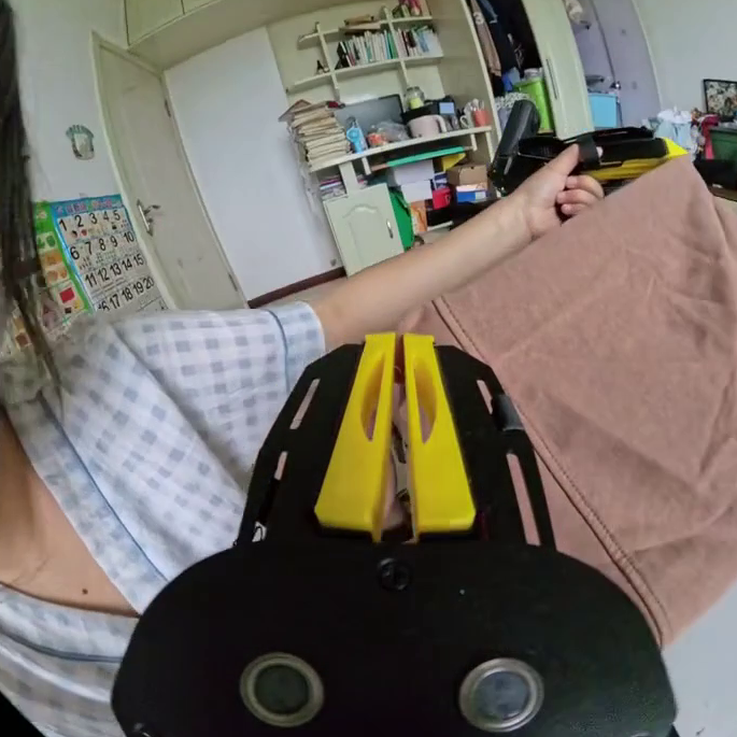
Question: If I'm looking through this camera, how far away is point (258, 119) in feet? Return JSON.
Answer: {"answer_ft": 6.1}

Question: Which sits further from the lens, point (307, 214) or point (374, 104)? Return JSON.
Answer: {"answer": "point (307, 214)"}

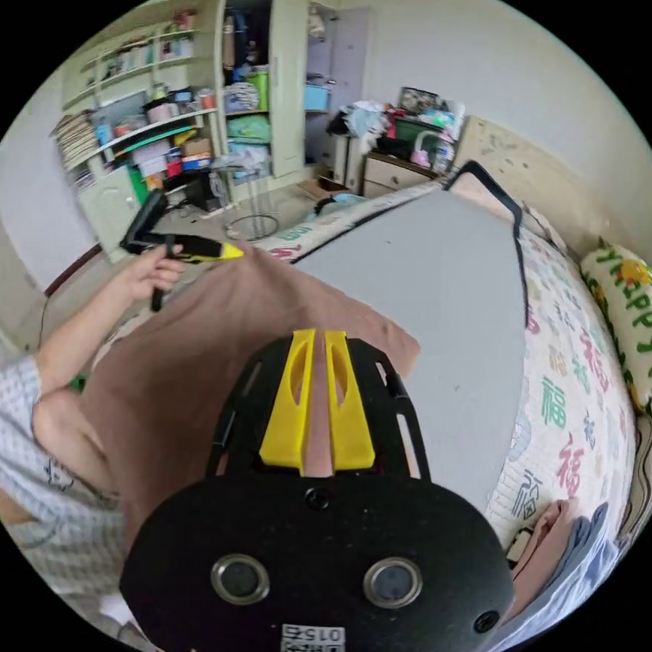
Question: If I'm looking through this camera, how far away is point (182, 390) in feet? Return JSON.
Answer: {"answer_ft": 0.7}

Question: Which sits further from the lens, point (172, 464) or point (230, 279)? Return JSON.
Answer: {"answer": "point (230, 279)"}

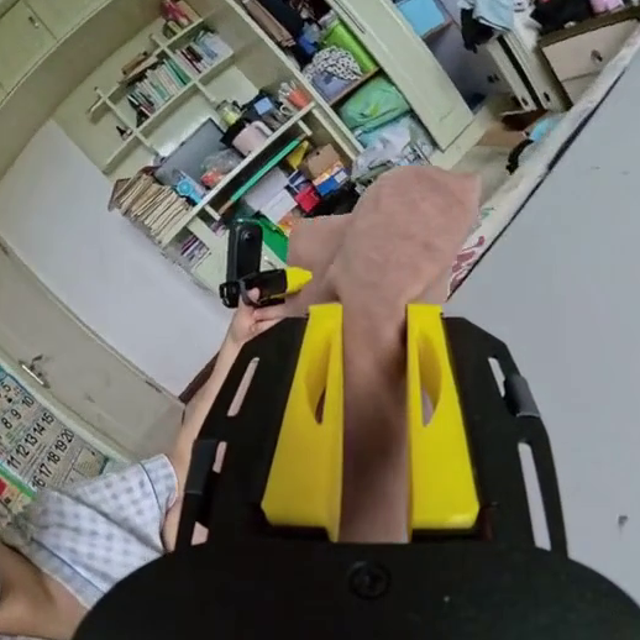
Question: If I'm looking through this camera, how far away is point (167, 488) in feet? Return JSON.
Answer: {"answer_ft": 1.6}

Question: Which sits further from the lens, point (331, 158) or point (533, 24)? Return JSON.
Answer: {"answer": "point (331, 158)"}

